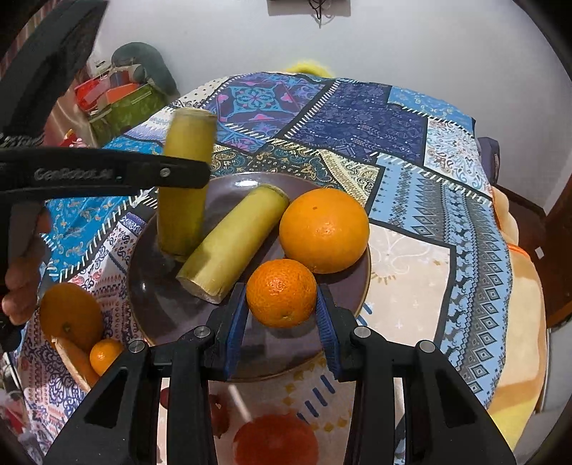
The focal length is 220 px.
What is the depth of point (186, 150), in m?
0.12
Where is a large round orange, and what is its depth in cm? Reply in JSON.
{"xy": [324, 231], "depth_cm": 13.4}
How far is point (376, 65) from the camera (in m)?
0.78
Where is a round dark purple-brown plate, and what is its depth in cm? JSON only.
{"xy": [172, 308], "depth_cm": 14.6}
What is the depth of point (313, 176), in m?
0.25
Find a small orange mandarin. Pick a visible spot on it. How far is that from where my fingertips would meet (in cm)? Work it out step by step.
Where the fingertips would meet: at (281, 297), depth ≈ 12.9 cm
Small orange mandarin: at (282, 293), depth ≈ 10.4 cm
Ahead = object depth - fingertip depth = 10.4 - 12.9 = -2.5 cm
Right of the fingertips ≈ 0.1 cm
Down from the fingertips ≈ -0.9 cm
Distance = sqrt(ahead^2 + right^2 + down^2) = sqrt((-2.5)^2 + 0.1^2 + (-0.9)^2) = 2.7 cm
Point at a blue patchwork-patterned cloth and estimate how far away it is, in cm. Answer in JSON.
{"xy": [411, 143], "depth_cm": 27.0}
